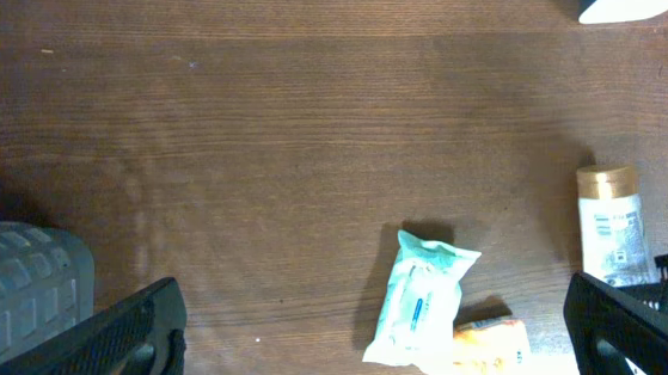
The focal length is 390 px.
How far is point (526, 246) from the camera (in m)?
0.388
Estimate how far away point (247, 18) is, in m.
0.362
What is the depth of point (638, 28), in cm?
39.6
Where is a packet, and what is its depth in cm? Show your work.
Location: (415, 327)
Opposite edges: (386, 296), (454, 315)
Apparent size = sqrt((454 - 386)^2 + (315 - 296)^2) = 71 px
Physical size: about 6.4 cm
Distance = focal length * physical size / apparent size = 390 * 6.4 / 71 = 35.2 cm
